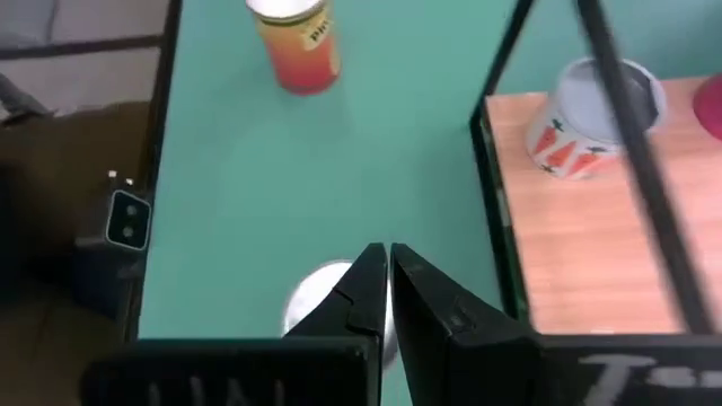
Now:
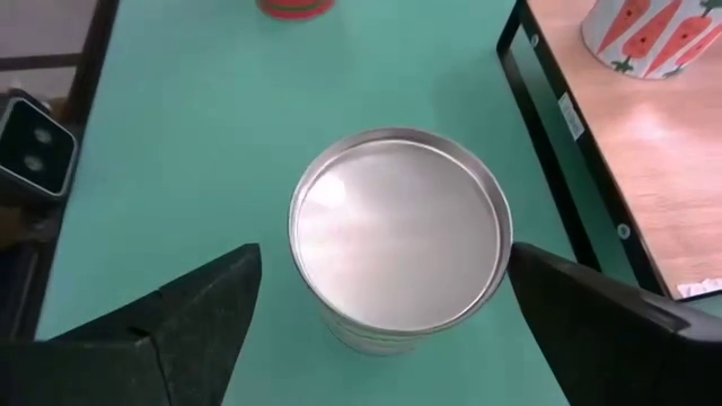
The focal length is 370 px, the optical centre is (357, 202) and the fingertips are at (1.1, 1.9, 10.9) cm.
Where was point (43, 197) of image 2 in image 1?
[134, 253]
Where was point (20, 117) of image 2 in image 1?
[119, 203]
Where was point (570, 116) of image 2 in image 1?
[503, 207]
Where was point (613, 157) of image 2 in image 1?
[525, 247]
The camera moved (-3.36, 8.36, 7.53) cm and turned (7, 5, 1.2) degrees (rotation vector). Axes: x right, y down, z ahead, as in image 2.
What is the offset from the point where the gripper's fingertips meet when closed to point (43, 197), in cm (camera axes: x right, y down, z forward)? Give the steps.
In image 1: (134, 253)
Lens distortion: small
Corrected for the turn = (134, 253) rotated by (-7, -5, -1.2) degrees = (82, 310)
Parallax in y = 310 - 197 = 113 px
Pixels from centre = 310 - 202 = 108 px
Depth = (focal length * move down - pixels from centre * move ahead) / parallax = (370 * 8.36 - 108 * 7.53) / 113 = (3093.2 - 813.24) / 113 = 2279.96 / 113 = 20.2 cm
Right of the camera: about -17.4 cm
Down from the camera: about -0.2 cm
From the fingertips = (right, down, depth) - fingertips = (-17.4, -0.2, 20.2) - (1.1, 1.9, 10.9) = (-18.5, -2.1, 9.3) cm
Between the fingers? no
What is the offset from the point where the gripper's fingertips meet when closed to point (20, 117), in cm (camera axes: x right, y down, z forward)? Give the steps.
In image 1: (119, 203)
Lens distortion: small
Corrected for the turn = (119, 203) rotated by (-7, -5, -1.2) degrees = (69, 256)
Parallax in y = 256 - 117 = 139 px
Pixels from centre = 256 - 202 = 54 px
Depth = (focal length * move down - pixels from centre * move ahead) / parallax = (370 * 8.36 - 54 * 7.53) / 139 = (3093.2 - 406.62) / 139 = 2686.58 / 139 = 19.3 cm
Right of the camera: about -17.8 cm
Down from the camera: about -4.5 cm
From the fingertips = (right, down, depth) - fingertips = (-17.8, -4.5, 19.3) - (1.1, 1.9, 10.9) = (-18.9, -6.4, 8.4) cm
Between the fingers? no
